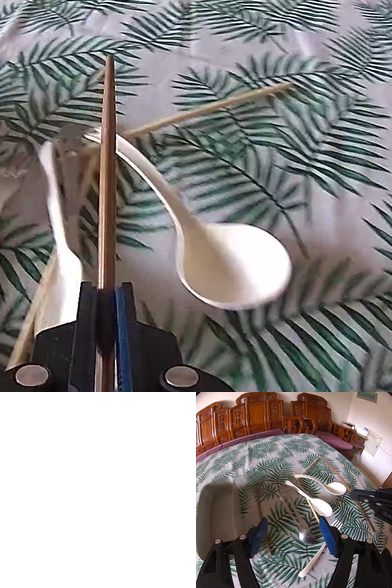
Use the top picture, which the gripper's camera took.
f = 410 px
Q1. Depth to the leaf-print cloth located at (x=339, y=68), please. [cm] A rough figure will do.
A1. 36 cm

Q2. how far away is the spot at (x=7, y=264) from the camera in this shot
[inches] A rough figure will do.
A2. 9 in

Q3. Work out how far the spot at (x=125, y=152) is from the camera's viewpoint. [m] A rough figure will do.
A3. 0.24 m

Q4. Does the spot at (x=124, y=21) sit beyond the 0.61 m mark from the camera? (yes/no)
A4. no

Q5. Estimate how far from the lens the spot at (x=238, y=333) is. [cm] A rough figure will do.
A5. 20 cm

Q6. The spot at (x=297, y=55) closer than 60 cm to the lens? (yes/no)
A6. yes

